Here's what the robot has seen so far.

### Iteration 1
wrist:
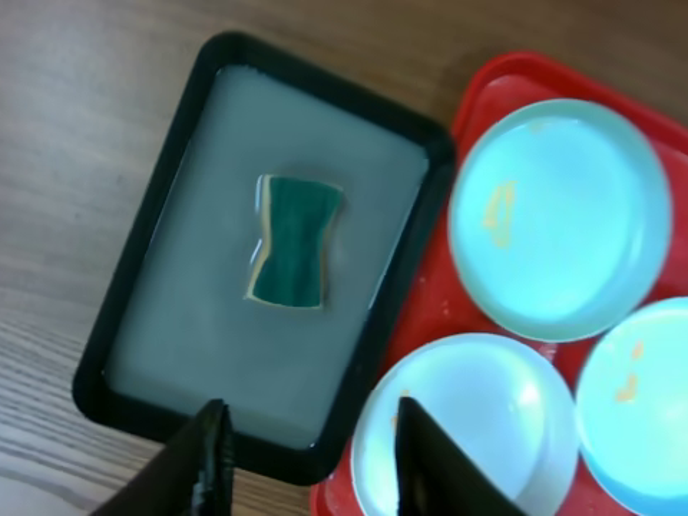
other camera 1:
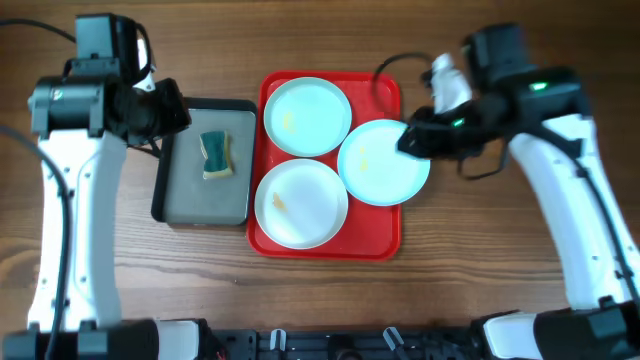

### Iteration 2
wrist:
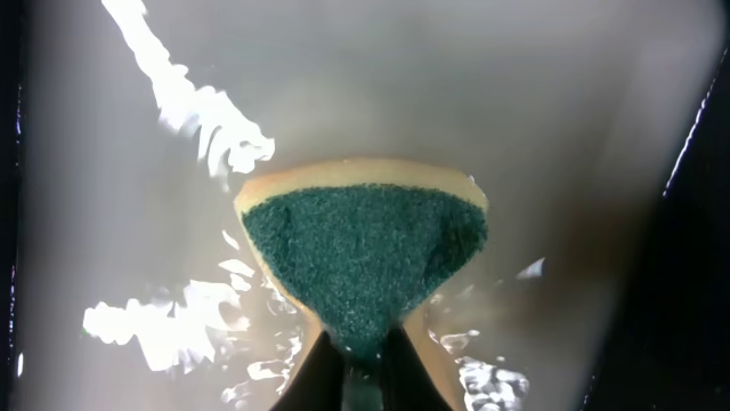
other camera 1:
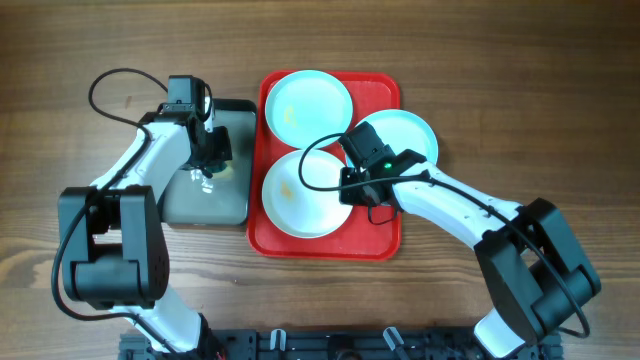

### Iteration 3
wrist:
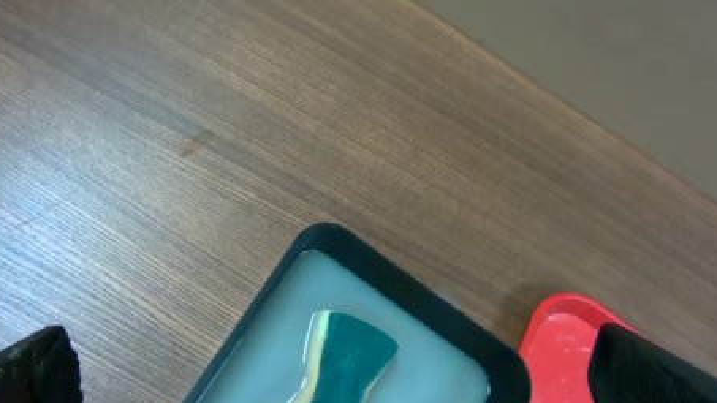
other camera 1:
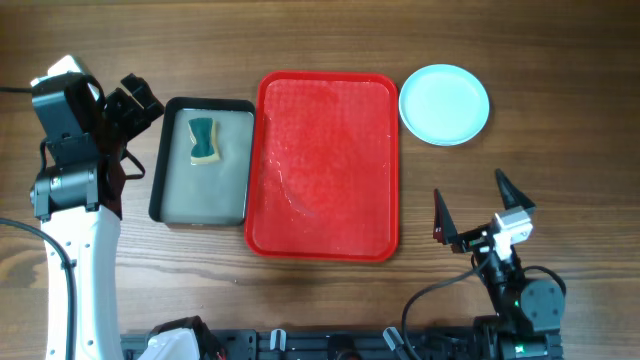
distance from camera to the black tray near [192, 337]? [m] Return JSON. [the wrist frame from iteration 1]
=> {"estimate_m": 0.33}
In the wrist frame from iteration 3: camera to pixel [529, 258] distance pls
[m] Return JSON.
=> {"estimate_m": 0.45}
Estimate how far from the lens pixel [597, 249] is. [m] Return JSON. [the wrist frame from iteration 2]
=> {"estimate_m": 0.11}
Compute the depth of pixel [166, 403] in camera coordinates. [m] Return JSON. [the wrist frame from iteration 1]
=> {"estimate_m": 0.33}
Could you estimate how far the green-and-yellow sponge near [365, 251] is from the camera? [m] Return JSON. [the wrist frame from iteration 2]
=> {"estimate_m": 0.08}
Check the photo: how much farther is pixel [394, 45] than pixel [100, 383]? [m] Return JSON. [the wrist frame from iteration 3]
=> {"estimate_m": 0.18}
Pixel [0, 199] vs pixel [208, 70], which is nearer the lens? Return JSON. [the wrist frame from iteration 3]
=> {"estimate": "pixel [0, 199]"}
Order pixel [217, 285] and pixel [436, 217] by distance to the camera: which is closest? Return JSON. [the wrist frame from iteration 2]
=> {"estimate": "pixel [436, 217]"}
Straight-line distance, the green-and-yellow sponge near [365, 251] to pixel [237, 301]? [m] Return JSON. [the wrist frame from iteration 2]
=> {"estimate_m": 0.05}
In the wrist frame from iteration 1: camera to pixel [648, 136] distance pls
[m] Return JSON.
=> {"estimate_m": 0.40}
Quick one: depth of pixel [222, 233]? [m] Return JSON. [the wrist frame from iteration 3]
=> {"estimate_m": 0.36}
